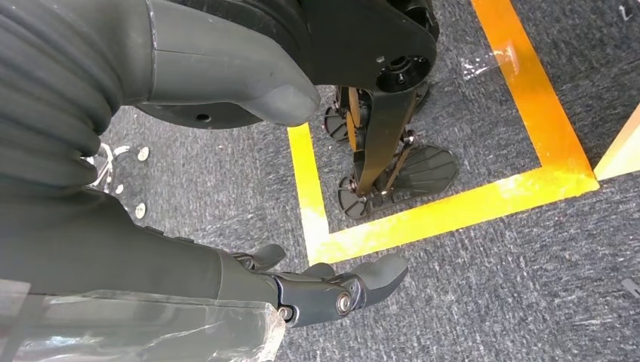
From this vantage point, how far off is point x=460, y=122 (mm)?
674 mm.
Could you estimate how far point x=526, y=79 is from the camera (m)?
0.631 m.
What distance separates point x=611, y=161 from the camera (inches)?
18.3 in.
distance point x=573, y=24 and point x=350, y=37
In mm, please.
627 mm.
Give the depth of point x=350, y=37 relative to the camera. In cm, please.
24.3 cm.
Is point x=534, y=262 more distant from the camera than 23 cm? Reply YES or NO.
YES.
